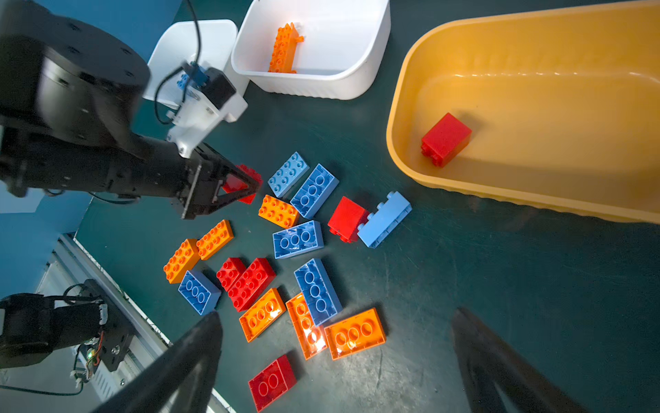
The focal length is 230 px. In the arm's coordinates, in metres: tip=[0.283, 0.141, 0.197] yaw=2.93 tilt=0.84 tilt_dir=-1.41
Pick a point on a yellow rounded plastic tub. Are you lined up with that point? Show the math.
Yellow rounded plastic tub: pixel (403, 107)
Spot straight below the gripper: (392, 296)
Offset right in the image ~ 0.033 m
Offset up in the image ~ 0.191 m
Image right, in the arm's axes = (cos(yaw), sin(yaw)) = (cos(2.93), sin(2.93)) = (-0.978, 0.210)
Image up, in the arm's axes = (-sin(yaw), cos(yaw)) = (-0.210, -0.978)
Move = offset right * image right + offset up * image up = 0.033 * (-0.978, 0.210) + 0.191 * (-0.210, -0.978) = (-0.072, -0.180) m
New position = tip + move = (0.283, 0.141) + (-0.072, -0.180) = (0.211, -0.039) m
Length of the move = sqrt((-0.072)**2 + (-0.180)**2) = 0.194 m
Lined up (within 0.02 m)? 0.194 >= 0.02, so no
